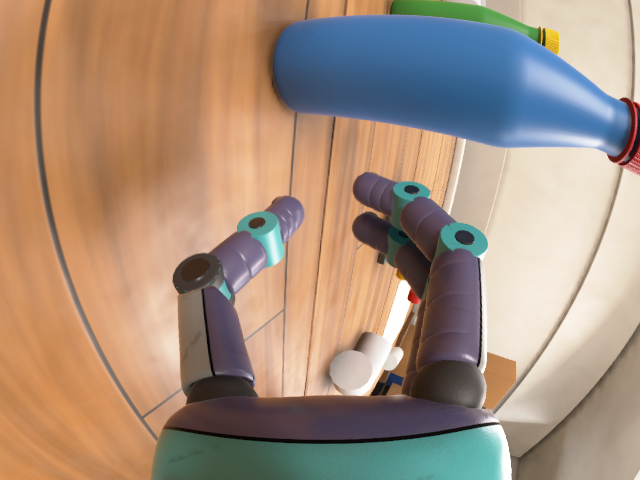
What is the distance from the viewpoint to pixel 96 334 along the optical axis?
0.285ft

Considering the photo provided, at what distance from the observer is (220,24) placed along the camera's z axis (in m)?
0.093

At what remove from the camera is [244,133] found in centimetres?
13.2

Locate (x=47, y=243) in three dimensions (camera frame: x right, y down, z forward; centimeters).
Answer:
(-9.2, 0.1, 6.3)

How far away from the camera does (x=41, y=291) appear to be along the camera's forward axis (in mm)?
63

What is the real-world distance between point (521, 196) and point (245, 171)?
178.5cm

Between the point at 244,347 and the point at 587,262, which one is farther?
the point at 587,262

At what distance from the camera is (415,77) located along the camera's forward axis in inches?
3.78

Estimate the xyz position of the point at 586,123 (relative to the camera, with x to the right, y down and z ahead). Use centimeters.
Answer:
(11.0, -4.8, 7.1)

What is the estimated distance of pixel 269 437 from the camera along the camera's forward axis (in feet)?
0.112

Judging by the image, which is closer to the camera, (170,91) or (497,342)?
(170,91)

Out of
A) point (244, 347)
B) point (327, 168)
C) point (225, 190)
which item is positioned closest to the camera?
point (244, 347)

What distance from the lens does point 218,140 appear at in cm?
12.0

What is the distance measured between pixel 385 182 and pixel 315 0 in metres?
0.140

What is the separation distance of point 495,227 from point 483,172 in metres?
0.362

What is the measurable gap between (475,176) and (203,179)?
1.708 meters

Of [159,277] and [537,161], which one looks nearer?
[159,277]

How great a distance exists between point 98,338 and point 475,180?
5.820 ft

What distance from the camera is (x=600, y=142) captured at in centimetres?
7.4

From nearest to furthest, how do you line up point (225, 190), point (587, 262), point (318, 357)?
point (225, 190)
point (318, 357)
point (587, 262)

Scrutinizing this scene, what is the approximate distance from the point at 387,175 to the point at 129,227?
12.81 inches

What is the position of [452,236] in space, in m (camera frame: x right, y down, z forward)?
(0.037, -0.001, 0.073)

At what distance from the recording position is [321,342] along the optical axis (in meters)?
0.333
